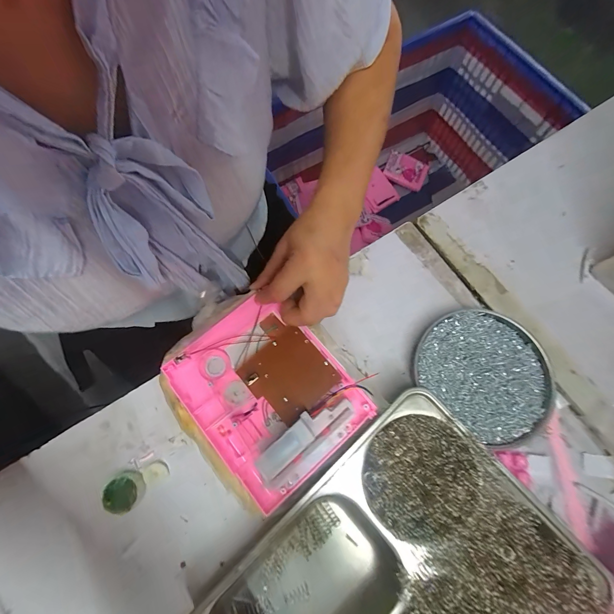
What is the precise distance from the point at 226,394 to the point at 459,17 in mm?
1314

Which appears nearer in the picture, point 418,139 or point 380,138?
point 380,138

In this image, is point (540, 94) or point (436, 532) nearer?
point (436, 532)

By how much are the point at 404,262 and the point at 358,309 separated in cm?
8.4

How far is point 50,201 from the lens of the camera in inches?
6.80

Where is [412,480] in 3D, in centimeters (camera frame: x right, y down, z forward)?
(9.0, 14.8, 25.0)

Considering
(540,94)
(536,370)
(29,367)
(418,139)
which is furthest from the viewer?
(418,139)

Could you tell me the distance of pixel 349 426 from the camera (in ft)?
0.84

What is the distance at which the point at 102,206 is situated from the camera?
0.18m

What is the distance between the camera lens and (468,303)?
0.34 metres

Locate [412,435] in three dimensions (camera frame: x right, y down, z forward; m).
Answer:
(0.094, 0.115, 0.261)

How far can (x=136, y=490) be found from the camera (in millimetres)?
277

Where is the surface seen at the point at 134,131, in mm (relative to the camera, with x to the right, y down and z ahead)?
(-109, -111, 185)

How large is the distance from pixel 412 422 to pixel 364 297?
14.5 cm

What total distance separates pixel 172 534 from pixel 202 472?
5.7 cm

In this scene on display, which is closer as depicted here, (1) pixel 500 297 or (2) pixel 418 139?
(1) pixel 500 297

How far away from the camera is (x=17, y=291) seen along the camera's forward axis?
19.0 centimetres

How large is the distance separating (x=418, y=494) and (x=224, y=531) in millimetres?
185

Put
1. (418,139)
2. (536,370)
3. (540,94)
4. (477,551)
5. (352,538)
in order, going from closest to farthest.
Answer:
(477,551) < (352,538) < (536,370) < (540,94) < (418,139)

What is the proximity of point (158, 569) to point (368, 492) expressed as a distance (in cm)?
20.8

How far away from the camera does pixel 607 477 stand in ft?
0.95

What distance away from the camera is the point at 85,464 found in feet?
0.97

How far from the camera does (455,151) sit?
1.12 meters
